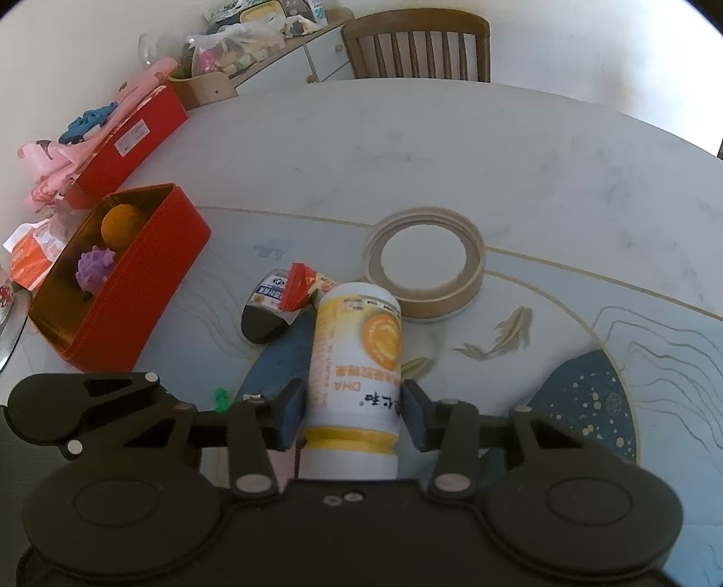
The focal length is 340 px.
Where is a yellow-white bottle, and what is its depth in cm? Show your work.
Location: (357, 357)
Endpoints: (308, 380), (400, 383)
Span in the image = √((400 − 308)² + (383 − 380)²) = 92 px
Real span ≈ 3.7 cm
Depth = focal length × real span / span in the image = 340 × 3.7 / 92 = 13.7 cm
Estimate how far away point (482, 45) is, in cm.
64.9
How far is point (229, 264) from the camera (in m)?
0.27
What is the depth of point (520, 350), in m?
0.17
